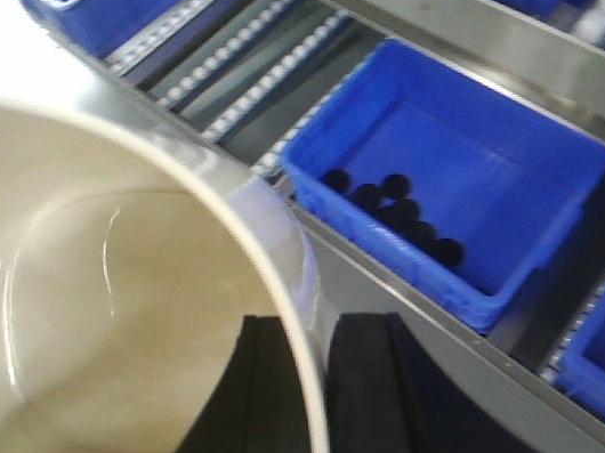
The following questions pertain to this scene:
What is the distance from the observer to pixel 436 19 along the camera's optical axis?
540mm

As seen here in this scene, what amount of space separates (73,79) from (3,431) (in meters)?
1.486

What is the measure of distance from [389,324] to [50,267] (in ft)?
0.396

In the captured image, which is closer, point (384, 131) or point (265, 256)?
point (265, 256)

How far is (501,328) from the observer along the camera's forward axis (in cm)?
95.6

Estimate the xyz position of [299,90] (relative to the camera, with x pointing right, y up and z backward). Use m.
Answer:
(-0.007, 0.336, -1.385)

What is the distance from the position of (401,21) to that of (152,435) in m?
0.509

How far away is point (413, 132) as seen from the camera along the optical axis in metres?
1.262

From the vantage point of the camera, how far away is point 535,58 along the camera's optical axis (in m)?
0.493

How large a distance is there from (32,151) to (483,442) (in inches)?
4.83

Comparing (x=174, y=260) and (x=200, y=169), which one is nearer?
(x=200, y=169)

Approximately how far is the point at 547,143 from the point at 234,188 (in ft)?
3.131

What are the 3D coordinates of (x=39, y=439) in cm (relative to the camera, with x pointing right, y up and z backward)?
(-7.9, -6.4, -17.8)

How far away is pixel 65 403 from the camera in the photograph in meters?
0.185

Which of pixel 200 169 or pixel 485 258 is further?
pixel 485 258

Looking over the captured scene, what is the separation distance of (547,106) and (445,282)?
16.20 inches

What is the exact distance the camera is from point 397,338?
0.104m

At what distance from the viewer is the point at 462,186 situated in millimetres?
1159

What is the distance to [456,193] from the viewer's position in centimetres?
114.9

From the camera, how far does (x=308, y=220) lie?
3.615 ft

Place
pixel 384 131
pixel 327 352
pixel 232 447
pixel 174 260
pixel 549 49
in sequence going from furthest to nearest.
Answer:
1. pixel 384 131
2. pixel 549 49
3. pixel 174 260
4. pixel 327 352
5. pixel 232 447

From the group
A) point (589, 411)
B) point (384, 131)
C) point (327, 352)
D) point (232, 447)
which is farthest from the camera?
point (384, 131)

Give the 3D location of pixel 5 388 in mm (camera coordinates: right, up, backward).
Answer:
(-91, -50, -181)
